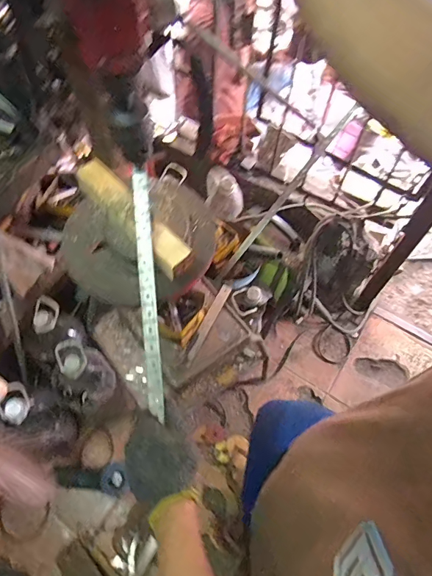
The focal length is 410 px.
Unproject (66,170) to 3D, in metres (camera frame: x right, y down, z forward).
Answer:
(-0.418, -0.330, 1.142)

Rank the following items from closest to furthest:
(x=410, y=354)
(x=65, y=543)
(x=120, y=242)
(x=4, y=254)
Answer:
(x=120, y=242) < (x=4, y=254) < (x=65, y=543) < (x=410, y=354)

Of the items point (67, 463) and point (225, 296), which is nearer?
point (225, 296)

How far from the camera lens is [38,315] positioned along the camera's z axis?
1135mm

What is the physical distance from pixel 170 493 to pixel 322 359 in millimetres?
1127

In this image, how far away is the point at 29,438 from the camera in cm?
113.8

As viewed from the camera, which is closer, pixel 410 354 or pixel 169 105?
pixel 169 105

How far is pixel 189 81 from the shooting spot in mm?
1255

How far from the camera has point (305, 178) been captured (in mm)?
1294

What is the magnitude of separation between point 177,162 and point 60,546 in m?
1.22

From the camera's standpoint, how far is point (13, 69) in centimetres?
79.6

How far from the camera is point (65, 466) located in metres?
1.20

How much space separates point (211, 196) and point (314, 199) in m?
0.32

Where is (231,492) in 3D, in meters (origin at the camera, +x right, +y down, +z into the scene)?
(0.046, 0.629, 1.254)

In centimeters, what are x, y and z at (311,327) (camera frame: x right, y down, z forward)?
(35.8, 14.8, 153.6)

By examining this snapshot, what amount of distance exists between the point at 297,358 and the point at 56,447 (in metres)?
0.84

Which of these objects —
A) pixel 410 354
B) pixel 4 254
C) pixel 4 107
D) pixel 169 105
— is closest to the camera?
pixel 4 107

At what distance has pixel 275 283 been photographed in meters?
1.27

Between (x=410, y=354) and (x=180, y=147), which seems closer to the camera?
(x=180, y=147)

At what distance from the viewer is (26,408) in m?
1.02

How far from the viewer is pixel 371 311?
1575 mm

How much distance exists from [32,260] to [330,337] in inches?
41.05

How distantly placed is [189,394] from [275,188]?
2.386 feet
